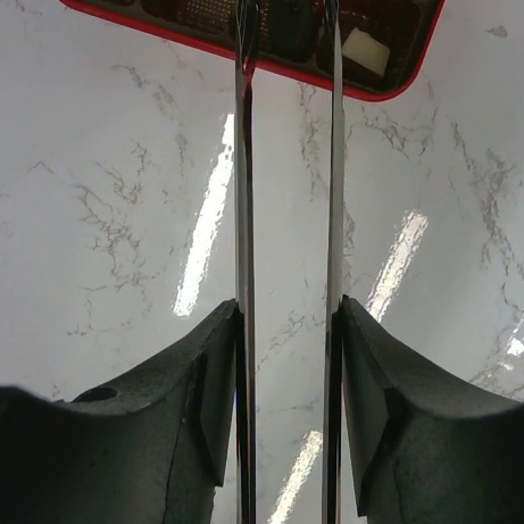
1. What is the separation between the fingertips and the tray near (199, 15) in cm? Just the number.
18.6
